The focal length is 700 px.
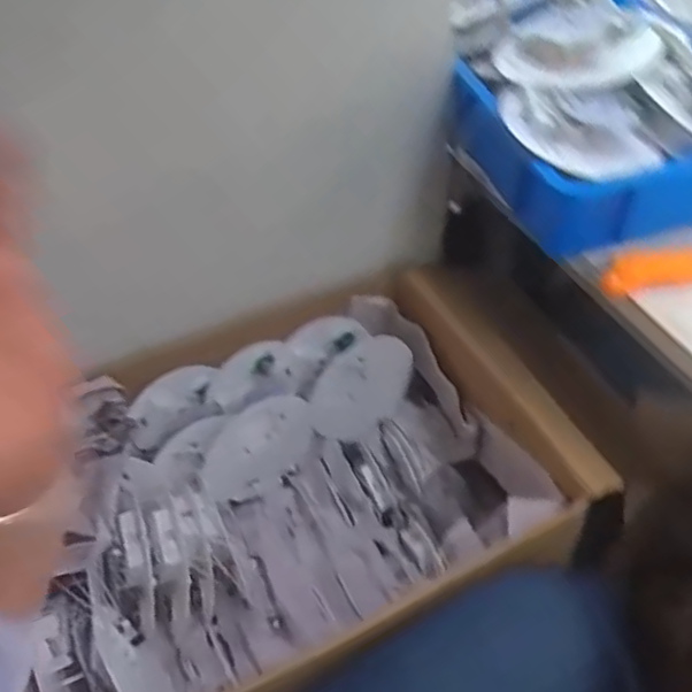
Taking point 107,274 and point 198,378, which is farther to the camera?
point 198,378

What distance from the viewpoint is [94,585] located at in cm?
64.4

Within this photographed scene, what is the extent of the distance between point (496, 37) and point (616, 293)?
11.88 inches

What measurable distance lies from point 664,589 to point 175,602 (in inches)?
25.34

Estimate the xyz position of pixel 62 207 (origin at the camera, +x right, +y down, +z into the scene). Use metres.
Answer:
(-0.175, -0.086, 0.432)

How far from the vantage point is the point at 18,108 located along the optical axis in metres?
0.270

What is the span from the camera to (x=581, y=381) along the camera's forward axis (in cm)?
87.4

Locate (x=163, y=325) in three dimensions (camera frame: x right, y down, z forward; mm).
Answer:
(-202, -22, 774)

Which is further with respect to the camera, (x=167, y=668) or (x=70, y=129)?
(x=167, y=668)

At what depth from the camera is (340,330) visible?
88.8 centimetres

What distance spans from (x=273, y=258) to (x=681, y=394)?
1.814 ft

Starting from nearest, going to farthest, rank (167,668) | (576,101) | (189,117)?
(189,117) < (576,101) < (167,668)

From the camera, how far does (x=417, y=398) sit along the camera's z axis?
93.8 centimetres

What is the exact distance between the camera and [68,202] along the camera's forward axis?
422 mm

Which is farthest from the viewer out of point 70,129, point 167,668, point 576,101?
point 167,668

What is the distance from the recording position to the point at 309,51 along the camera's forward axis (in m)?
0.419

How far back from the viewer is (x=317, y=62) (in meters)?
0.453

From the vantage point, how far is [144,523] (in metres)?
0.696

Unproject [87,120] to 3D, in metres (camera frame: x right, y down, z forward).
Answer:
(-0.114, -0.100, 0.309)

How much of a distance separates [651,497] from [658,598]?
132mm

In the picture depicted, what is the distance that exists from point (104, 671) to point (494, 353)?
498mm

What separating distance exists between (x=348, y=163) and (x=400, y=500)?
418 mm
